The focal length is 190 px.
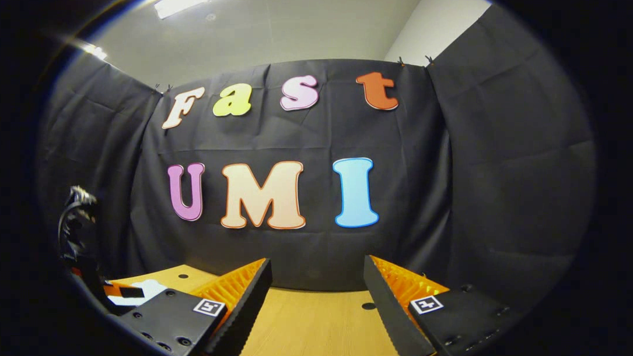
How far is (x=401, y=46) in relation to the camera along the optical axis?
1.470m

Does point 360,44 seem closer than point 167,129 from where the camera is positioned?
No

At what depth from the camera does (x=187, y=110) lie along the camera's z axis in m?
0.866

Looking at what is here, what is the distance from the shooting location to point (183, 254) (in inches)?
28.12

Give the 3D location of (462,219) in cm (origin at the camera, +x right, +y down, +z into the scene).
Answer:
(65.4, 21.5, 63.6)

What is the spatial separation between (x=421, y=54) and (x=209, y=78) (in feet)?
5.786

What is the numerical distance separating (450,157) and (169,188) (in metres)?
1.419

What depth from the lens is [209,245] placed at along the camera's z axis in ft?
2.317

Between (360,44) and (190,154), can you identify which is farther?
(360,44)

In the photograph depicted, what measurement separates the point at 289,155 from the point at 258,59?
92.49 inches

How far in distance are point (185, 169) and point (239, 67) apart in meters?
2.405

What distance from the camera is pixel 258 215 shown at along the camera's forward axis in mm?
719

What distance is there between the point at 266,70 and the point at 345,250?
1162mm

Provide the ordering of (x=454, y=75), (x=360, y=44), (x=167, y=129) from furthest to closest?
(x=360, y=44) → (x=167, y=129) → (x=454, y=75)

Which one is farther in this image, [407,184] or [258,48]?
[258,48]

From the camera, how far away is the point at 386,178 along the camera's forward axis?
2.415 feet

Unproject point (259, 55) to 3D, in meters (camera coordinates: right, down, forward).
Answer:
(-0.794, -1.941, 1.992)

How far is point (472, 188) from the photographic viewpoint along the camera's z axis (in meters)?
0.598

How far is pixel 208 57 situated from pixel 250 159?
2.506 meters

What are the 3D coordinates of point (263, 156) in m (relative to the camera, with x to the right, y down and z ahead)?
(-0.224, -0.104, 0.774)

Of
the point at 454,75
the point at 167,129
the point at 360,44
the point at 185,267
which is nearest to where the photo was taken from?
the point at 454,75

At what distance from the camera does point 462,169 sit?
0.663m

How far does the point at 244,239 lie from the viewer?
70.8 cm
